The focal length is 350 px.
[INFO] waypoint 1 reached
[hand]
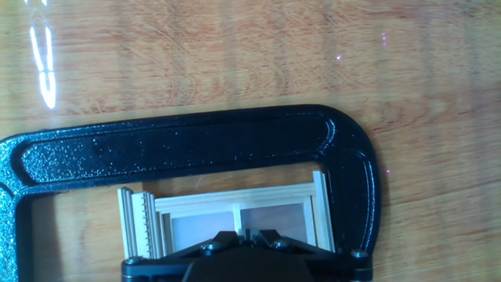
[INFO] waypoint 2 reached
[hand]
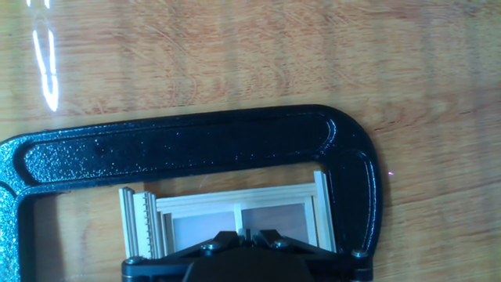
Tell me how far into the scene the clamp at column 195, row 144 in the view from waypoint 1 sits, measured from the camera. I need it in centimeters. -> 26
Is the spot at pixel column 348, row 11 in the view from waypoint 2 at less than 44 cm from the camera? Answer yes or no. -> Yes
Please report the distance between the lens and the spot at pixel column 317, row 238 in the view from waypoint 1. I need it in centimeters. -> 27
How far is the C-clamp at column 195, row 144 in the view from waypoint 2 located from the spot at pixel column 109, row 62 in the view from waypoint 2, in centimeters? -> 9
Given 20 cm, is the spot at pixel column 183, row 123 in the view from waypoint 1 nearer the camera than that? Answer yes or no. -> No
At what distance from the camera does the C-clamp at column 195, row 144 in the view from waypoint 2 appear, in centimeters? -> 27
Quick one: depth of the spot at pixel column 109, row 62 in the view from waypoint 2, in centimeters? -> 27
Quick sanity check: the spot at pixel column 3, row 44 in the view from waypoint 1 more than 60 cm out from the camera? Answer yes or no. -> No
